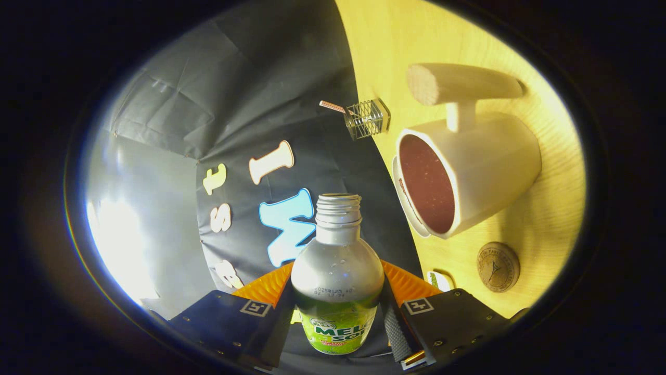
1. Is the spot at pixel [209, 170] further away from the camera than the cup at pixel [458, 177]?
yes
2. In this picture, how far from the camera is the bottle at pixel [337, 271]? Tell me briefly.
That's 8.8 centimeters.
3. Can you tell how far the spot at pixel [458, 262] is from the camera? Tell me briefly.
Its depth is about 22.0 centimeters.
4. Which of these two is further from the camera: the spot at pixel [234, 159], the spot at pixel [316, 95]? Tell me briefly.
The spot at pixel [234, 159] is deeper.
